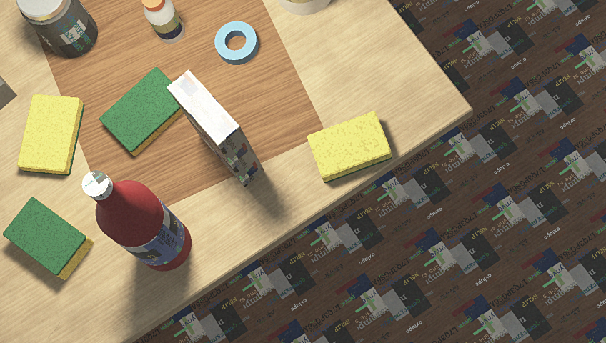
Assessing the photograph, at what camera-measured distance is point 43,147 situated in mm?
1433

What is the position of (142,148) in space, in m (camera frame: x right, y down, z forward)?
(-0.229, -0.033, 1.434)

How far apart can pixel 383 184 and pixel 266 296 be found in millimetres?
372

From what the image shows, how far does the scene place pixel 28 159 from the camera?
56.29 inches

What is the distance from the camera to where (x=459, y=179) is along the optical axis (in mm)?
2287

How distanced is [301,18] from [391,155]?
0.254m

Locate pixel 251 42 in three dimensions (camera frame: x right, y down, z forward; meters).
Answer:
(-0.075, -0.186, 1.448)

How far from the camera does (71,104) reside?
56.97 inches

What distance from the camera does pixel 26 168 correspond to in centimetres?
143.3

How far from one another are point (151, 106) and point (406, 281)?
0.978 metres

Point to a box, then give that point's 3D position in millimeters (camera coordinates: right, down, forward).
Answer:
[216,127], at (-107, -54, 1236)

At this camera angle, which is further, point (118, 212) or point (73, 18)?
point (73, 18)

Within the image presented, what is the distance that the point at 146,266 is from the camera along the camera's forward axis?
4.555ft

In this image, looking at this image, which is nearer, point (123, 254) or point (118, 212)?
point (118, 212)

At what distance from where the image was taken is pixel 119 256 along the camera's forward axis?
139.8 cm

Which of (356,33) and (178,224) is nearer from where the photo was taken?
(178,224)

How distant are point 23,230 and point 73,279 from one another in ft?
0.319

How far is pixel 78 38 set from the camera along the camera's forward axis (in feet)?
4.759
